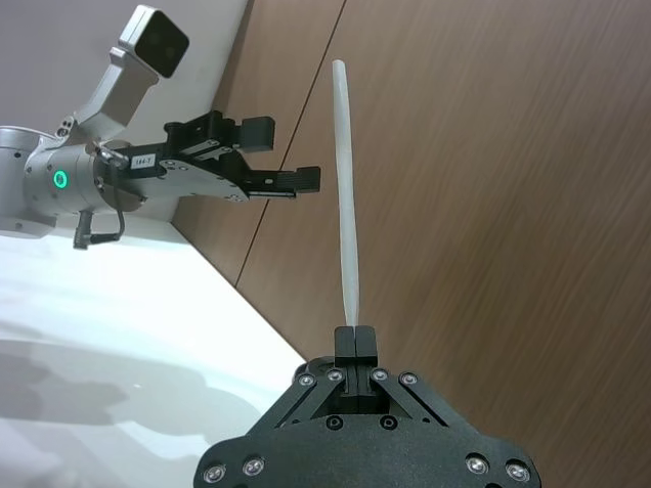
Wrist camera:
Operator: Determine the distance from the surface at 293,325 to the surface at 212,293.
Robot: 174 millimeters
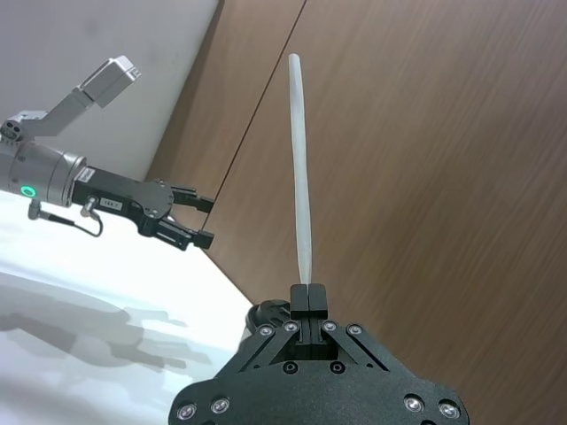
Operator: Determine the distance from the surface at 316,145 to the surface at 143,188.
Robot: 320 millimeters
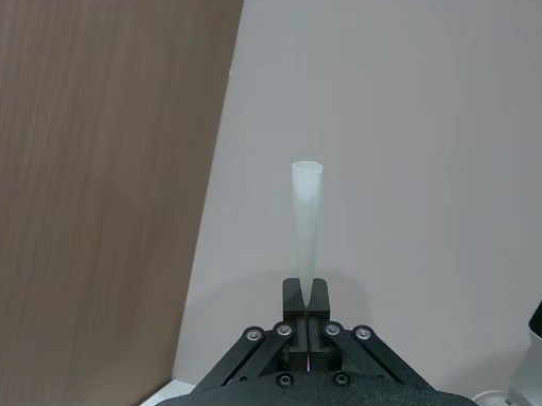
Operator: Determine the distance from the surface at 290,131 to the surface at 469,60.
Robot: 297 millimeters
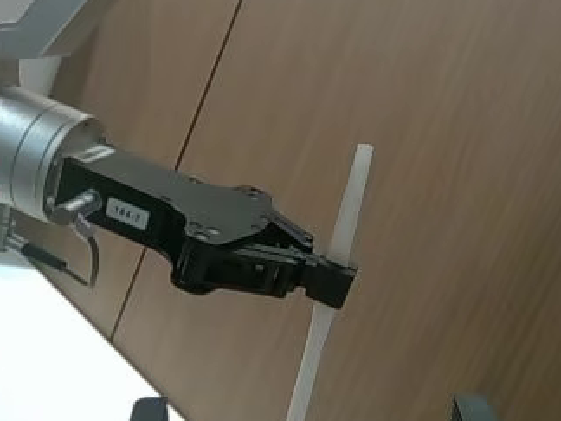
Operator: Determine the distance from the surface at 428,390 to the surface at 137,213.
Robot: 287 millimeters
